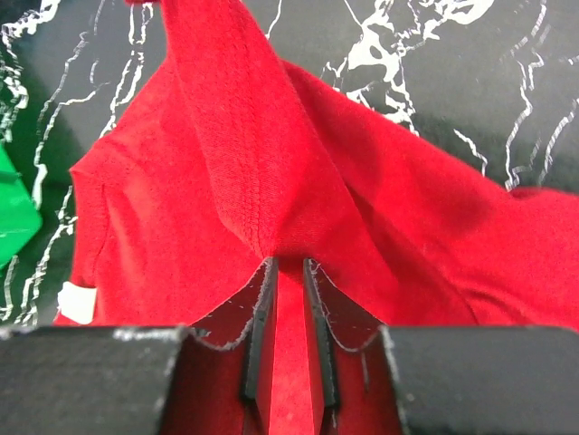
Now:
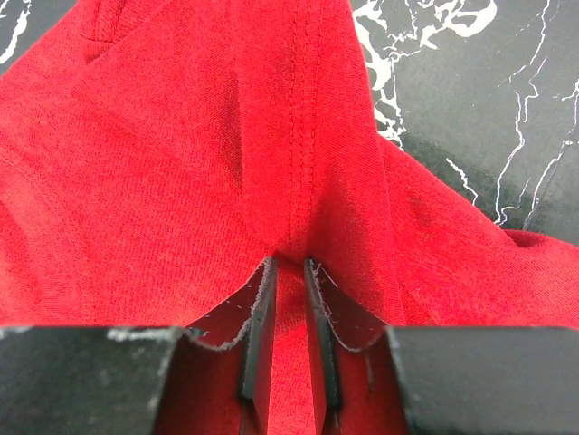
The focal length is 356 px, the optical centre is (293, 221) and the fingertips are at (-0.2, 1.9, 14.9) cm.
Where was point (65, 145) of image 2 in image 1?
[162, 151]
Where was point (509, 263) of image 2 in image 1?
[512, 221]
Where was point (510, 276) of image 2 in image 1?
[514, 233]
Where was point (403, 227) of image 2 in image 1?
[412, 200]
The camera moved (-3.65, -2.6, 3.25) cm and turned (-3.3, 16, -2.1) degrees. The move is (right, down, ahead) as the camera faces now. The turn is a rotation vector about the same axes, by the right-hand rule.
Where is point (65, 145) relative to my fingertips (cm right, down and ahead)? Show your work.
In image 1: (162, 151)
Lens distortion: small
Corrected for the turn = (162, 151) rotated by (3.3, -16, 2.1) degrees = (33, 108)
Parallax in y = 108 - 145 = -37 px
Pixels from centre = 108 - 221 = -113 px
Depth = (focal length * move down - pixels from centre * move ahead) / parallax = (356 * (-2.6) - (-113) * 3.25) / (-37) = (-925.6 - (-367.25)) / (-37) = -558.35 / (-37) = 15.1 cm
Right of the camera ~ -9.8 cm
Down from the camera ~ -3.3 cm
Offset = (right, down, depth) - fingertips = (-9.8, -3.3, 15.1) - (-0.2, 1.9, 14.9) = (-9.6, -5.2, 0.2) cm
Would the fingertips close on that exact spot? no
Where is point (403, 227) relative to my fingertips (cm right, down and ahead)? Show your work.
In image 1: (412, 200)
Lens distortion: small
Corrected for the turn = (412, 200) rotated by (3.3, -16, 2.1) degrees = (310, 183)
Parallax in x = 310 - 403 = -93 px
Pixels from centre = 310 - 293 = 17 px
Depth = (focal length * move right - pixels from centre * move ahead) / parallax = (356 * (-3.65) - 17 * 3.25) / (-93) = (-1299.4 - 55.25) / (-93) = -1354.65 / (-93) = 14.6 cm
Right of the camera = (x - centre x) * depth / focal length = (403 - 293) * 14.6 / 356 = 4.5 cm
Down from the camera = (y - centre y) * depth / focal length = (227 - 221) * 14.6 / 356 = 0.2 cm
Offset = (right, down, depth) - fingertips = (4.5, 0.2, 14.6) - (-0.2, 1.9, 14.9) = (4.7, -1.7, -0.3) cm
Would the fingertips close on that exact spot? maybe
